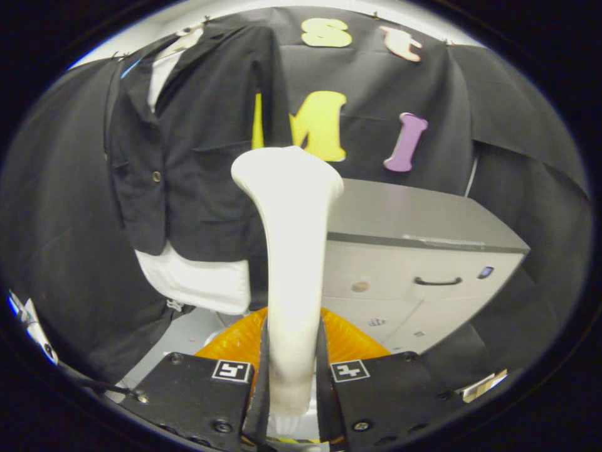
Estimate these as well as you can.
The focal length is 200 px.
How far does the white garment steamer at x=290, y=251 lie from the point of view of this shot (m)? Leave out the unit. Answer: 0.12
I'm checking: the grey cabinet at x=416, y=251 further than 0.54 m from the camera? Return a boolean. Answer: False
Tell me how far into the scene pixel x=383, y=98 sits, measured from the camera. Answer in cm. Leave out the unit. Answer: 54
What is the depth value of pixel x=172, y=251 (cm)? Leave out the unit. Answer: 36
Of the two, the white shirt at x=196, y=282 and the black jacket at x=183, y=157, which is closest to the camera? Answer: black jacket
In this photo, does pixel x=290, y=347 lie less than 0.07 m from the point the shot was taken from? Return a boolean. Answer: False
